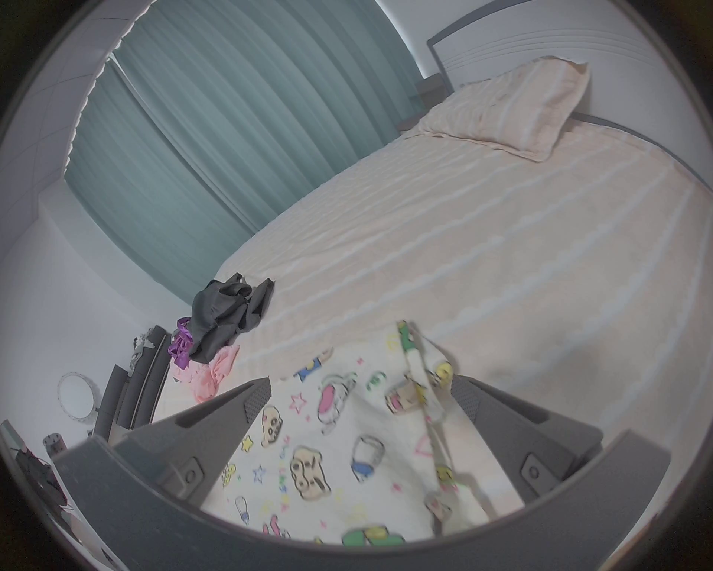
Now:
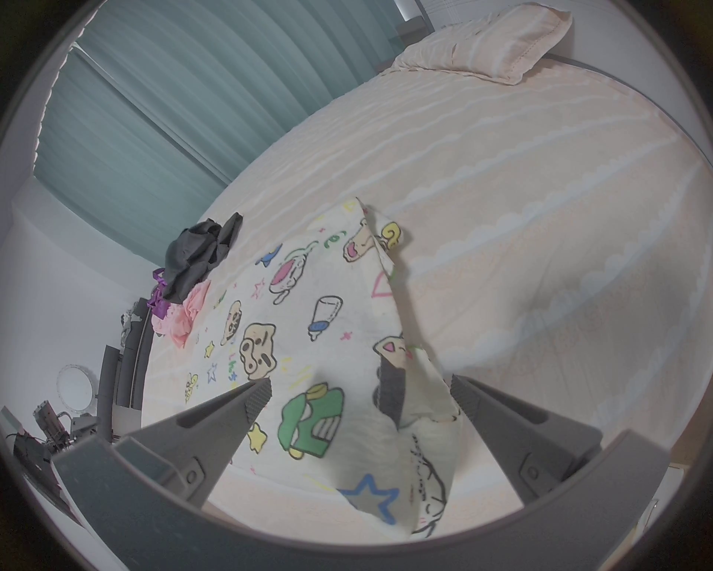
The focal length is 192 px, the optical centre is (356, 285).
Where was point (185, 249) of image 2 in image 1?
[214, 307]
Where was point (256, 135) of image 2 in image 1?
[285, 187]
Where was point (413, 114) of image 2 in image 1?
[451, 199]
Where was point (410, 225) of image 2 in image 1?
[461, 352]
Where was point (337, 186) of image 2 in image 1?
[380, 282]
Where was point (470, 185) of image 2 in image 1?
[517, 309]
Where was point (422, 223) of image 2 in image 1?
[471, 352]
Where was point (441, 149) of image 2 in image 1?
[486, 256]
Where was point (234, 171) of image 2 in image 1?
[261, 219]
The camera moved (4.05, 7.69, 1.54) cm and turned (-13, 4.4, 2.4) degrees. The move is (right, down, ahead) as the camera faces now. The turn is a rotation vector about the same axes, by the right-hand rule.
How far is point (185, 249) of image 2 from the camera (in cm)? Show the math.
In image 1: (214, 307)
Lens distortion: too large to triangulate
Depth ≈ 41.8 cm
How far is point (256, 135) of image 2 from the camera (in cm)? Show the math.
In image 1: (285, 187)
Lens distortion: too large to triangulate
Depth ≈ 107.0 cm
